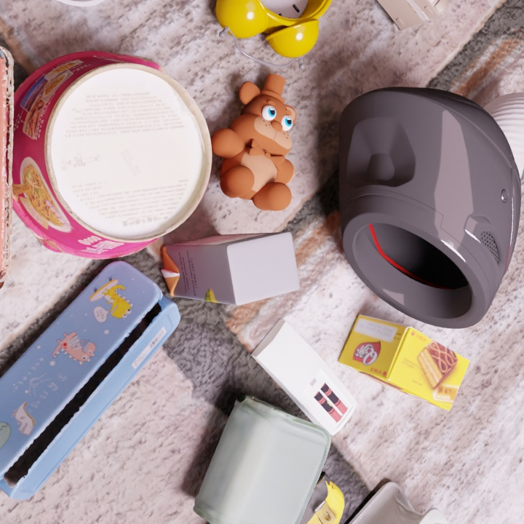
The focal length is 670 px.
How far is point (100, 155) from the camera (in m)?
0.507
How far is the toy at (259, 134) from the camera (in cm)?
62.3
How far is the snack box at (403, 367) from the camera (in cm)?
72.8
